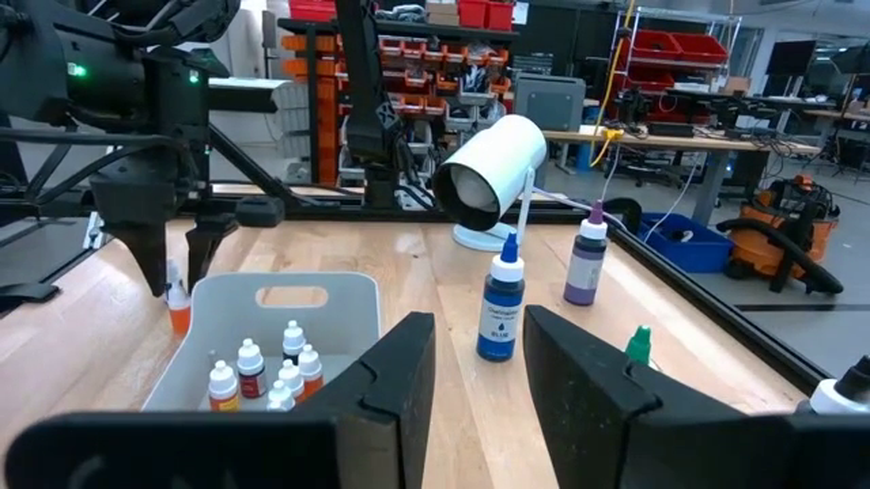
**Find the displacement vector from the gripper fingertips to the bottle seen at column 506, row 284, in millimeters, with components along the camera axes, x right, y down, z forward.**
(45, 12, 245)

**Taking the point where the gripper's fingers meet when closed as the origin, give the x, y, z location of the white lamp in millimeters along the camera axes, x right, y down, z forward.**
(41, -98, 409)

